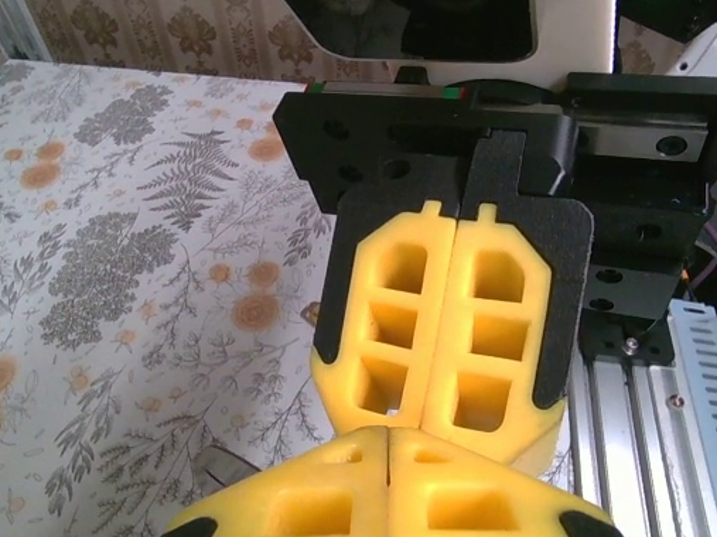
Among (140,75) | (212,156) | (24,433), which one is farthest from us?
(140,75)

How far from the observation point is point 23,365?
17.34 inches

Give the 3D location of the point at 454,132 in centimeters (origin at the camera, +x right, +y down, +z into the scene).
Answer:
(2.1, -3.0, 11.9)

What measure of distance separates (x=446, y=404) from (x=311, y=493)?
37 millimetres

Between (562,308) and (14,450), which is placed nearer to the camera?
(562,308)

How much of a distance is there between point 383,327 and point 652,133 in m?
0.07

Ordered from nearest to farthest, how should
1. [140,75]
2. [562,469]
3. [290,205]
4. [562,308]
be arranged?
1. [562,308]
2. [562,469]
3. [290,205]
4. [140,75]

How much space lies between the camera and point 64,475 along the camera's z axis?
38.5 cm

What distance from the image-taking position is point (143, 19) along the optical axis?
0.74 metres

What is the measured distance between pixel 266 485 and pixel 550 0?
3.55 inches

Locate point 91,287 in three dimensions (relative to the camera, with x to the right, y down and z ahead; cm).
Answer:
(-23.4, 1.6, 48.9)

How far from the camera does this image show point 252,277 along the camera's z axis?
49.2 centimetres

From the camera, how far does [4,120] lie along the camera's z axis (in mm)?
651

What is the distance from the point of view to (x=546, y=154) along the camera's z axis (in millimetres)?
109

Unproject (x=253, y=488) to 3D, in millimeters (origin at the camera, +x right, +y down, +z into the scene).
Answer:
(-14, 29, 73)

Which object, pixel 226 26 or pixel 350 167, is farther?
pixel 226 26

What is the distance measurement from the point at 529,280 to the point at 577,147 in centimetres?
4.1

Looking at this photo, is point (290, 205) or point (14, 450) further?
point (290, 205)

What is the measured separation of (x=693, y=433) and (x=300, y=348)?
0.30m

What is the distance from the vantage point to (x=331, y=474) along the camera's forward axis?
0.248 ft

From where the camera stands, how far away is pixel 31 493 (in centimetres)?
37.7

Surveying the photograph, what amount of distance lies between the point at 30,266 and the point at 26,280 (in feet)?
0.06

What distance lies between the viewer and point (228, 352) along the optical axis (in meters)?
0.45
